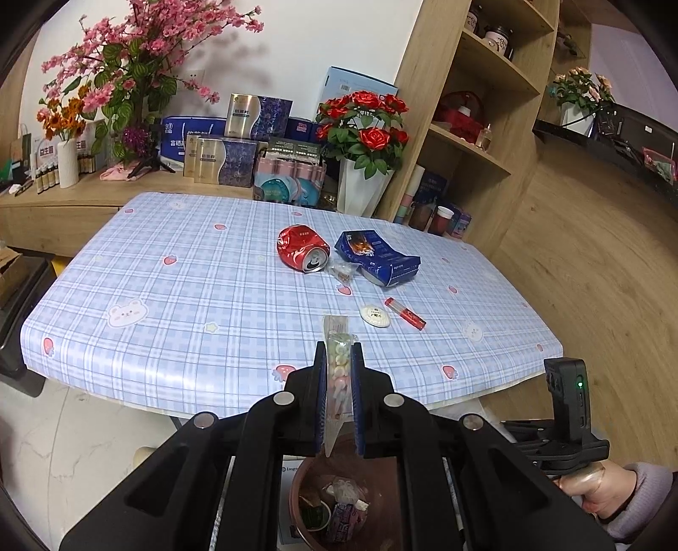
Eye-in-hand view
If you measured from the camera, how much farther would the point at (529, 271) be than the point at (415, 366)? 0.430 m
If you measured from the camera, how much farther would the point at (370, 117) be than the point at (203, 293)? 0.232 m
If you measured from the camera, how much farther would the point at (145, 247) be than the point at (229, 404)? 0.145 m
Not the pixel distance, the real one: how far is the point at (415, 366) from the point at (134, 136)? 1.142 m
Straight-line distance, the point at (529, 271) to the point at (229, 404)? 1.027 m
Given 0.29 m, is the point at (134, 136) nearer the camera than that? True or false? false
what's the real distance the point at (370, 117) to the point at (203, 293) 0.591 m
